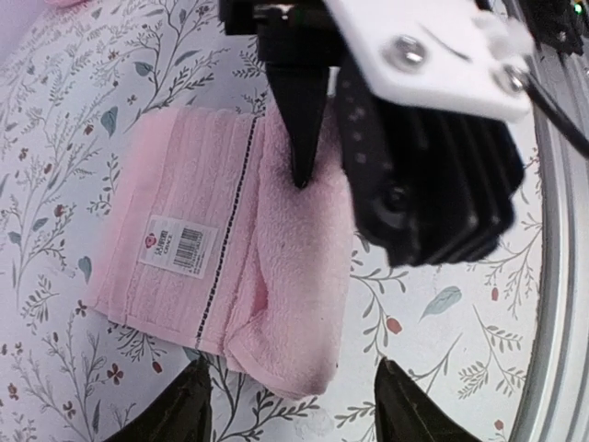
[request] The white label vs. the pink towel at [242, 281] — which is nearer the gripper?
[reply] The pink towel
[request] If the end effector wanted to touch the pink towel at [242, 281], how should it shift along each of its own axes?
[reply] 1.2 inches left, 0.9 inches down, 3.2 inches forward
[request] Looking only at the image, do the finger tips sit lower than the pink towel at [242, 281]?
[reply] Yes
